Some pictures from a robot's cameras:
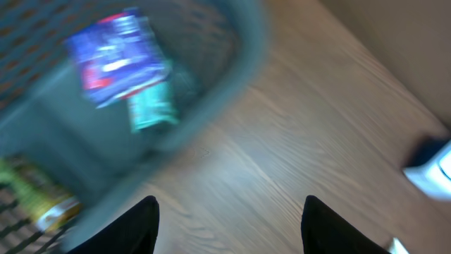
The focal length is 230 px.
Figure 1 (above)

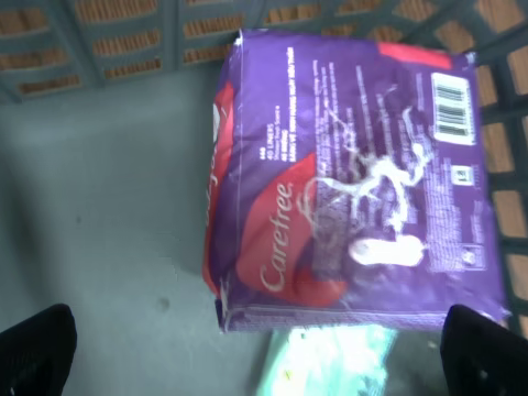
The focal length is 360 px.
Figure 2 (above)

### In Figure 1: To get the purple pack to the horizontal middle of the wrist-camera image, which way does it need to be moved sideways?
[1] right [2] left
1

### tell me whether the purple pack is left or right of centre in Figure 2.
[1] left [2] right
2

